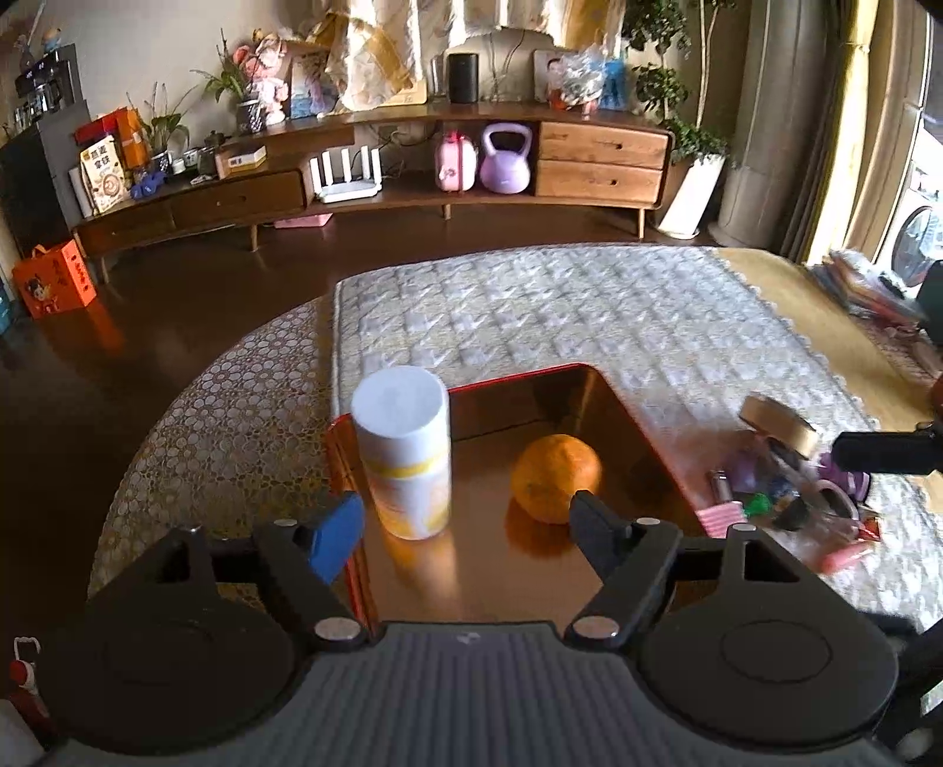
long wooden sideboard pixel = [594, 160]
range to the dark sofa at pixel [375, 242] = not in this picture
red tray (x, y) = [618, 413]
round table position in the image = [236, 402]
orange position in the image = [553, 478]
